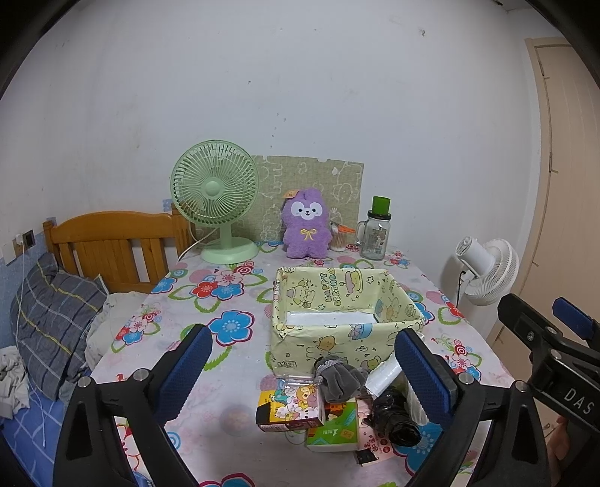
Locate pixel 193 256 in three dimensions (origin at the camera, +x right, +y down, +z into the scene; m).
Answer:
(-0.320, -0.018, 0.628)

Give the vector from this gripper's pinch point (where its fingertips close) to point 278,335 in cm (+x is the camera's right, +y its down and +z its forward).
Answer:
(-2.5, 4.5, 11.1)

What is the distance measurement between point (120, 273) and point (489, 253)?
1483 mm

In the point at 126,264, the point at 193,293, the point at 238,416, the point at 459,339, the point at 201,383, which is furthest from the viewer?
the point at 126,264

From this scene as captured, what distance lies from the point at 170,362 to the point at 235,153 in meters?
0.488

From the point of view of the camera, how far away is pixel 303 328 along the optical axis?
24.2 centimetres

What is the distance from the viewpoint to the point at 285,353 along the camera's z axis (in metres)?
0.254

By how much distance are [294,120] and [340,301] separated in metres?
0.555

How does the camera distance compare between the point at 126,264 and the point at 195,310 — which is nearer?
the point at 195,310

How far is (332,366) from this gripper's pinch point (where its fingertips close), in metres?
0.133

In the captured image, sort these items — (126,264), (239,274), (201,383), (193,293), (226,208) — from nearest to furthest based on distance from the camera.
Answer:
(201,383) < (193,293) < (226,208) < (239,274) < (126,264)

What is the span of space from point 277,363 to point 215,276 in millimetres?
334

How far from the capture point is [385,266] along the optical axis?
2.069ft

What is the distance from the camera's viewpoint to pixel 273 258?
644 mm

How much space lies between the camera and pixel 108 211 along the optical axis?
635 mm

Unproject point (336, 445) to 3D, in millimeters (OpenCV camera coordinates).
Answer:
(34, 184, 175)

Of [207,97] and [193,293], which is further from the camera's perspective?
[207,97]

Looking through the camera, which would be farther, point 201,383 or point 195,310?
point 195,310

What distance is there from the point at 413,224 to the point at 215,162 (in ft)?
2.277

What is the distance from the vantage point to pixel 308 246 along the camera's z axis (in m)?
0.637

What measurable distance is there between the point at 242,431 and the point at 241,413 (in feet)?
0.088

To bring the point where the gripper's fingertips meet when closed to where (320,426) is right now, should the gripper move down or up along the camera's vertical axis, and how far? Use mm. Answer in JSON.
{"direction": "down", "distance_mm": 140}

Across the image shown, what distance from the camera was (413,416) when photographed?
7.48 inches

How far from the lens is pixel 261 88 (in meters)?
0.559

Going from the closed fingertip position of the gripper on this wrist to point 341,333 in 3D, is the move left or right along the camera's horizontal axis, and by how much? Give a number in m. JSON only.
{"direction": "right", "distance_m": 0.044}

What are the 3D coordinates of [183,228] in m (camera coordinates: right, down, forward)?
(-0.390, -0.110, 0.680)

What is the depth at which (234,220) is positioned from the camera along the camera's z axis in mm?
553
